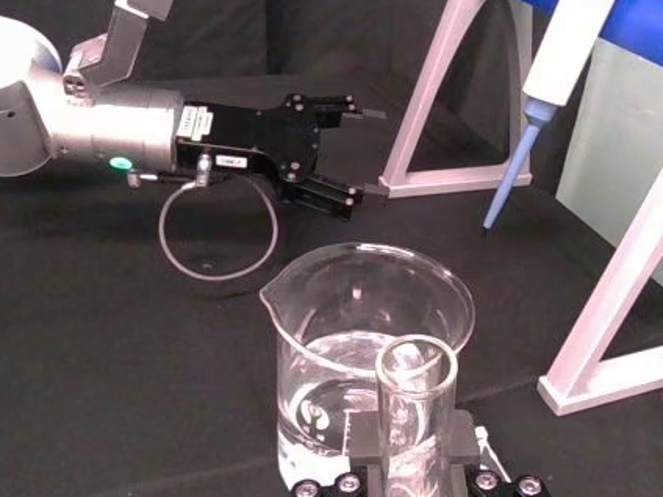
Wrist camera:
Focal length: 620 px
Q1. Point to a tube. If something is missing from the image, reply 'n/a'.
A1. <413, 444>

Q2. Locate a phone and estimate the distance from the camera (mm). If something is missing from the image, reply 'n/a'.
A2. n/a

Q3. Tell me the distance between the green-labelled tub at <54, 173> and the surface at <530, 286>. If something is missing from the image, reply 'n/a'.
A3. n/a

